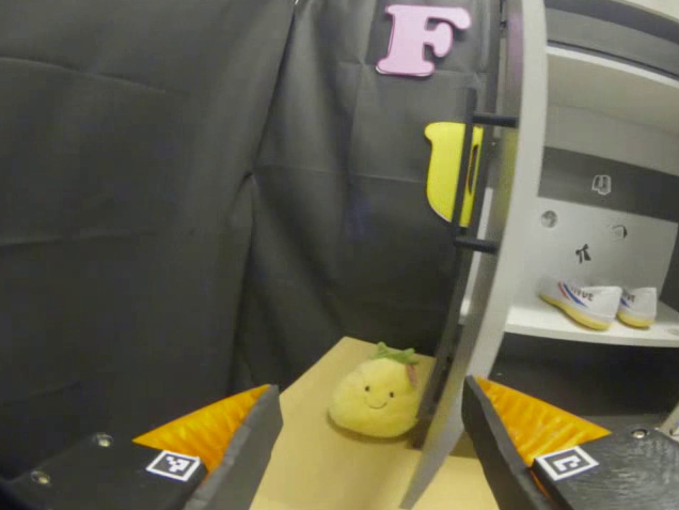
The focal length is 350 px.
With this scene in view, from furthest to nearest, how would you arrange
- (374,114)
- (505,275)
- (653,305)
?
(374,114) > (653,305) > (505,275)

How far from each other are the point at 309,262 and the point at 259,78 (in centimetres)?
70.2

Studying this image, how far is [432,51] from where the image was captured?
0.87 m

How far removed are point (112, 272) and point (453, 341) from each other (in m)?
0.73

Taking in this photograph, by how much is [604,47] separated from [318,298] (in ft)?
3.76

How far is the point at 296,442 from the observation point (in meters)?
0.61

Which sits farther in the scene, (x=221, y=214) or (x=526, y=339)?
(x=221, y=214)

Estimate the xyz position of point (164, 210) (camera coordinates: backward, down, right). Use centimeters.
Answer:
(-77.0, -11.5, -44.0)

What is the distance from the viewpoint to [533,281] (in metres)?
0.67

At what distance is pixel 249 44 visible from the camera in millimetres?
865

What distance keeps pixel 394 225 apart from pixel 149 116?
0.75 metres

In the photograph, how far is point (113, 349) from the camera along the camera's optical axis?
2.239 ft

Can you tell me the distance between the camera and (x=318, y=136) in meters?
0.99

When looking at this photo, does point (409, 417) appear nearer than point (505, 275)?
No

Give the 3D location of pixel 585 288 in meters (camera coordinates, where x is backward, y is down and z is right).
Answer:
(-0.445, 0.073, 0.393)

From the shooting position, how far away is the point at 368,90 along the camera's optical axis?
0.95 meters

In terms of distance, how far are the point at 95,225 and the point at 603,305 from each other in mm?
977

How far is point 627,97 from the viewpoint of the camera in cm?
39.2

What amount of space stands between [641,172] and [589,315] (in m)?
0.43

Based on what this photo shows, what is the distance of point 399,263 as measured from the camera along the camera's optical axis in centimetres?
100.9

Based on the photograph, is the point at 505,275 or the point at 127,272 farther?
the point at 127,272

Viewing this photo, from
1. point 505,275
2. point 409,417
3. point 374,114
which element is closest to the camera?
point 505,275

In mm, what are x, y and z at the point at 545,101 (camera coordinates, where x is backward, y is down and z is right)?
(-165, -108, 129)
